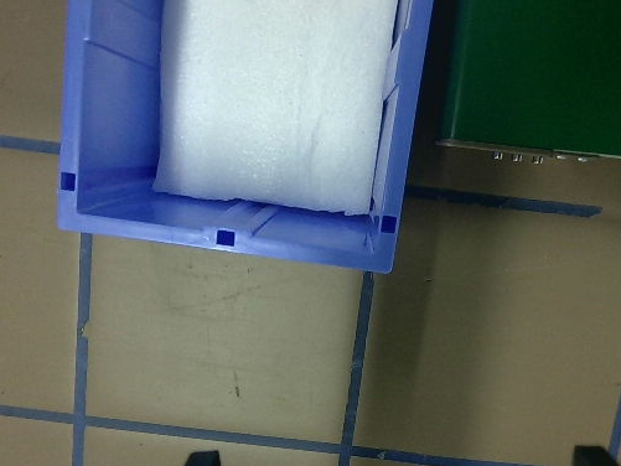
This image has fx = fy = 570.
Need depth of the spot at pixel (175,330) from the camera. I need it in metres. 0.498
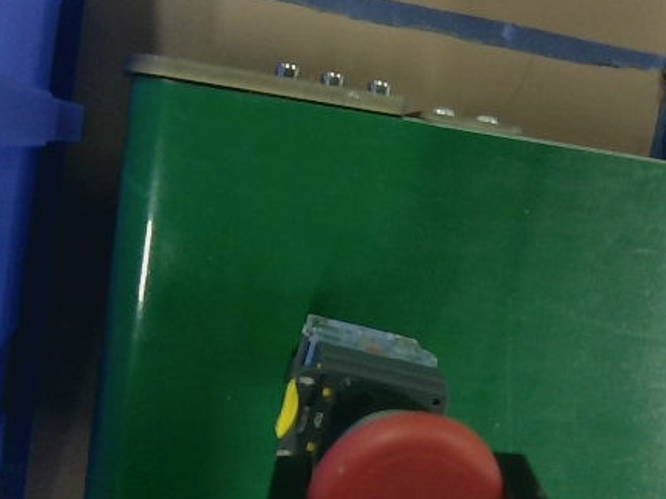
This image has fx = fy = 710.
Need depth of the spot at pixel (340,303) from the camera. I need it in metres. 0.214
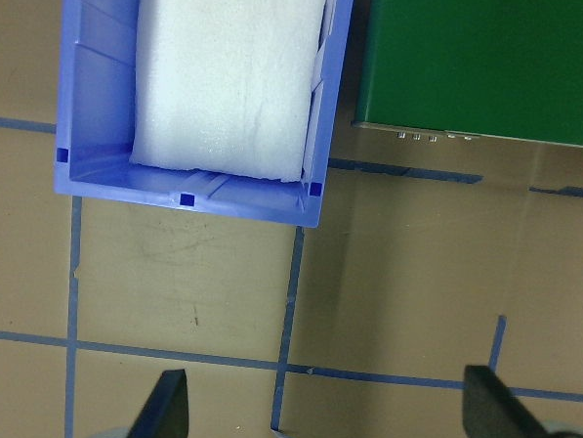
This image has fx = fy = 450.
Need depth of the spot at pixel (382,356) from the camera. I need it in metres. 0.516
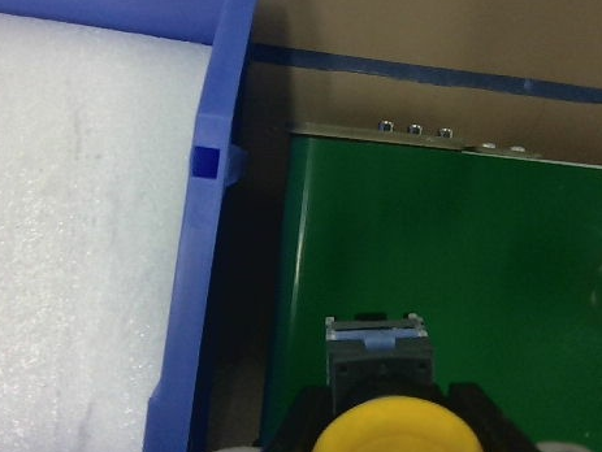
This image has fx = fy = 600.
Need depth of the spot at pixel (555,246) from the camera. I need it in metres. 0.269
